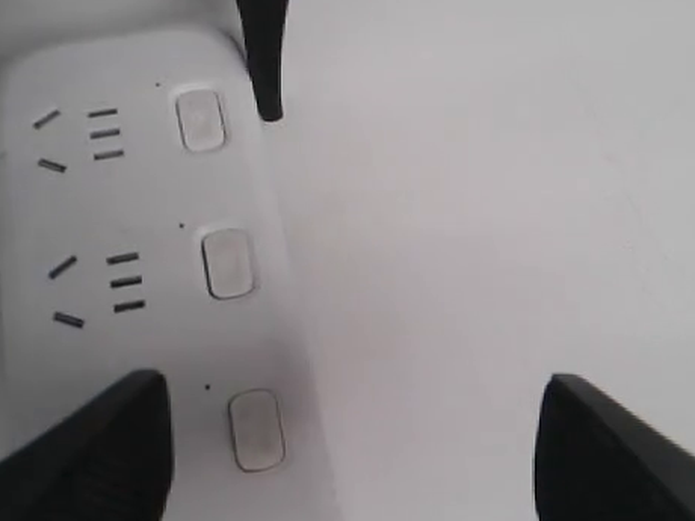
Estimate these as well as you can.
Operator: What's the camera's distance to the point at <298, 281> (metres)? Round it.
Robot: 0.21 m
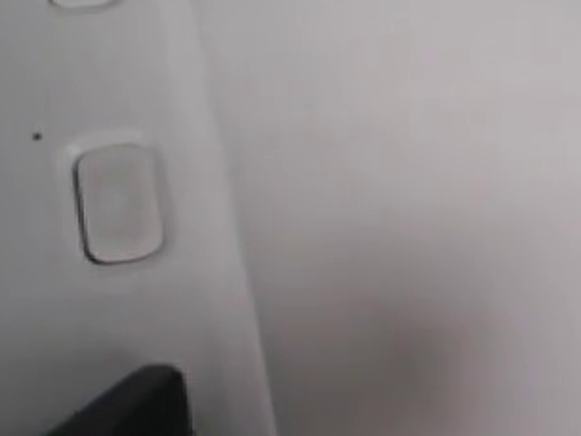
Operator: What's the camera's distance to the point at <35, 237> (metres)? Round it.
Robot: 0.14 m
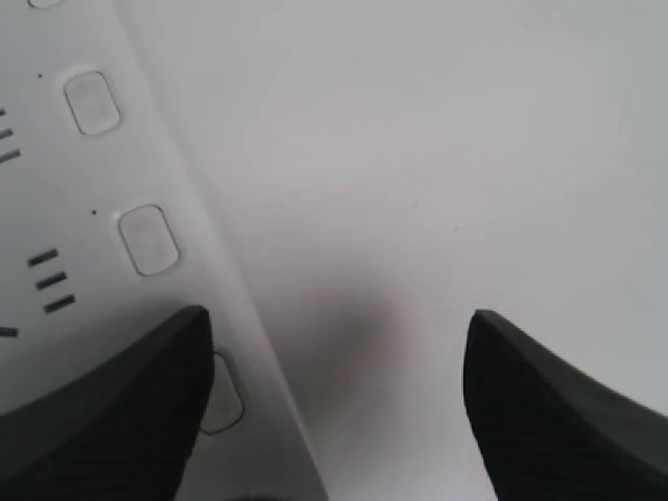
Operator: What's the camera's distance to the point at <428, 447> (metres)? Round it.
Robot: 0.15 m
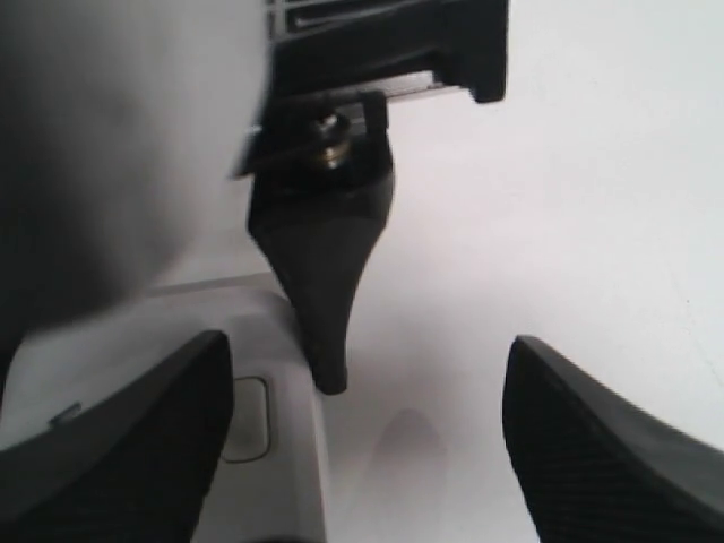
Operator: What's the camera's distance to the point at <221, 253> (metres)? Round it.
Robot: 0.16 m
